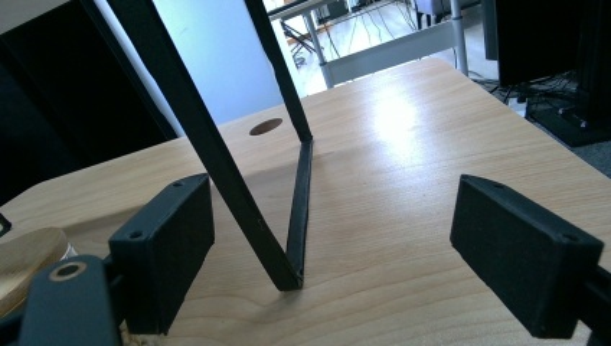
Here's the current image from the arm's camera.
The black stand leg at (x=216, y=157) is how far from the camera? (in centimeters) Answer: 12.8
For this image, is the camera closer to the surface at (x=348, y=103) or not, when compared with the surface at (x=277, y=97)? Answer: Yes
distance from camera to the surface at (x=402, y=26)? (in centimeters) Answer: 306.7
